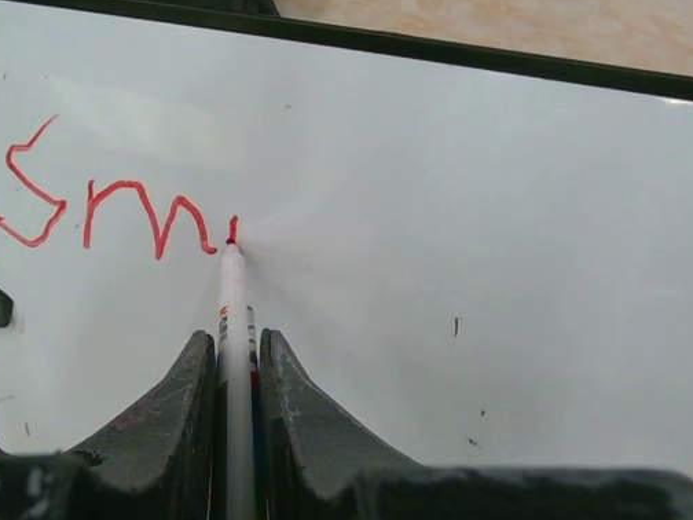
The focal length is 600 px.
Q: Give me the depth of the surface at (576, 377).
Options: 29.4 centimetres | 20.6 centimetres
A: 20.6 centimetres
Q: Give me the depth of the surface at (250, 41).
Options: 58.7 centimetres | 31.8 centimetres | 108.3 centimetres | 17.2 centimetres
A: 17.2 centimetres
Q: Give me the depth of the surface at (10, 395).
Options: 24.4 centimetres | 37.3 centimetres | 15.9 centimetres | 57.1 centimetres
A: 24.4 centimetres
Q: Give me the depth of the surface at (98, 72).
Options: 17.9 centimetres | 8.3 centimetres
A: 17.9 centimetres
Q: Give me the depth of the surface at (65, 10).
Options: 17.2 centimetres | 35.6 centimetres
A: 17.2 centimetres
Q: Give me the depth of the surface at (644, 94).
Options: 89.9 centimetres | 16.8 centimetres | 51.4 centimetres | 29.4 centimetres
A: 16.8 centimetres
